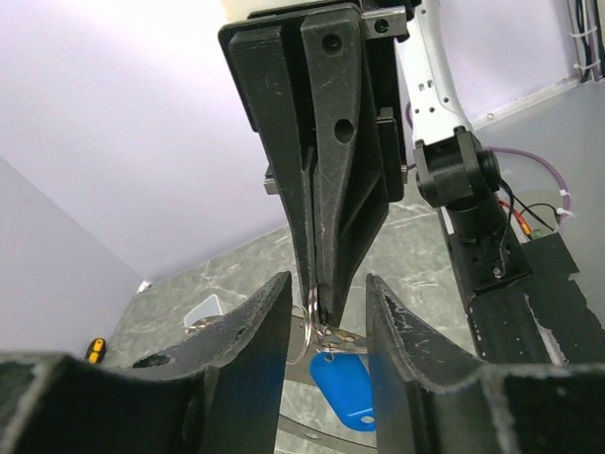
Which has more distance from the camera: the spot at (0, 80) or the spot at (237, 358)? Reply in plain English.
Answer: Comparing the spot at (0, 80) and the spot at (237, 358), the more distant object is the spot at (0, 80).
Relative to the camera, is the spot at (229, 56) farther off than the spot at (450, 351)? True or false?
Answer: true
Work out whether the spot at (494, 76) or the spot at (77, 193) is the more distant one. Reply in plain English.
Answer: Between the spot at (494, 76) and the spot at (77, 193), the one lying at greater depth is the spot at (77, 193).
